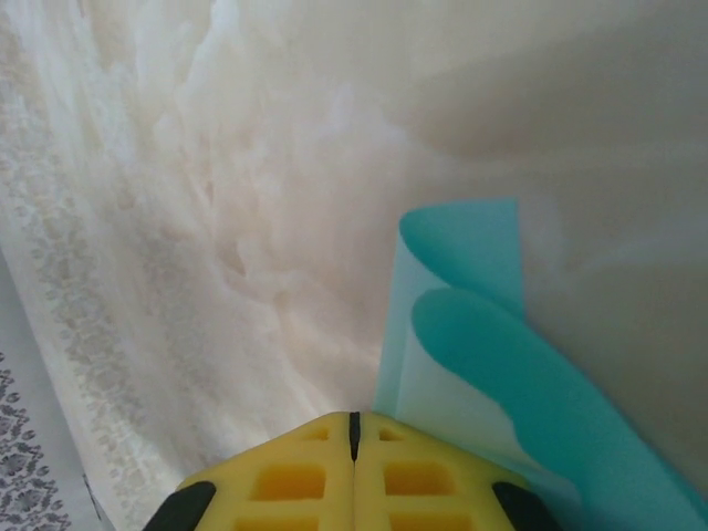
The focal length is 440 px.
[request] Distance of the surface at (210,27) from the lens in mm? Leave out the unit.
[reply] 91
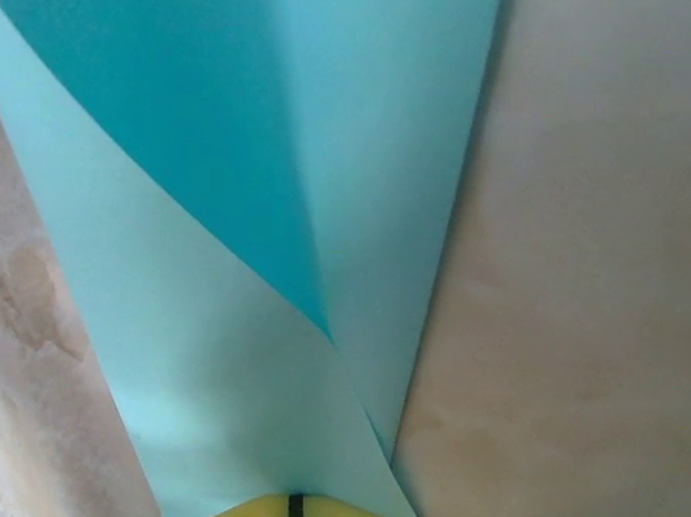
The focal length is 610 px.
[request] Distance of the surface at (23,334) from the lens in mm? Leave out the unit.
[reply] 153
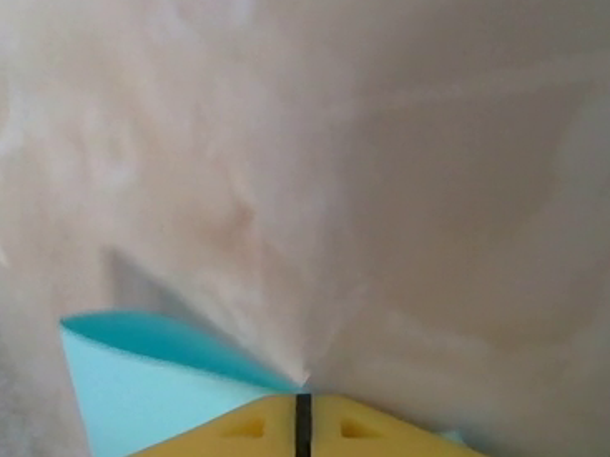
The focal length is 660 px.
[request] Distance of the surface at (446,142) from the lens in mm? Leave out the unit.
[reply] 67
